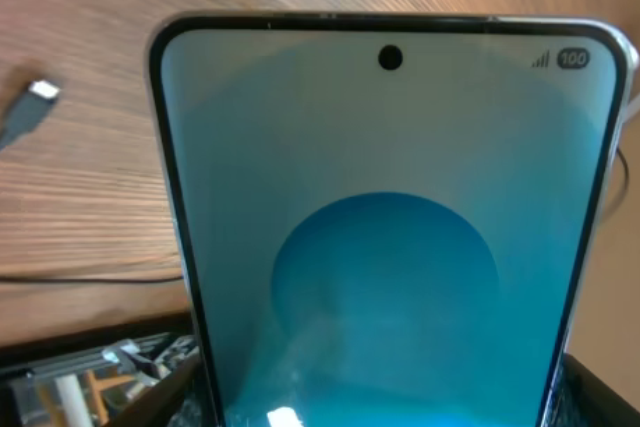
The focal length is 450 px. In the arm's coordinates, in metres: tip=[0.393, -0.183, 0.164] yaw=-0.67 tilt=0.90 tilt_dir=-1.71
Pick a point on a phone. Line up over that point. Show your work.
Phone: pixel (389, 143)
Going straight down, the gripper lands at: (381, 379)
Error right in the picture: about 0.019 m
Error up in the picture: about 0.041 m
Picture right, in the arm's axes = (cos(yaw), sin(yaw)) = (cos(-0.67), sin(-0.67)) = (0.784, -0.621)
Picture up, in the arm's axes = (-sin(yaw), cos(yaw)) = (0.621, 0.784)
Move = error right * picture right + error up * picture up = 0.019 * (0.784, -0.621) + 0.041 * (0.621, 0.784) = (0.040, 0.020) m
New position = tip + move = (0.393, -0.183) + (0.040, 0.020) = (0.433, -0.163) m
Distance to move = sqrt(0.040^2 + 0.020^2) = 0.045 m
Lined up before the move (within 0.02 m)? 0.045 >= 0.02, so no
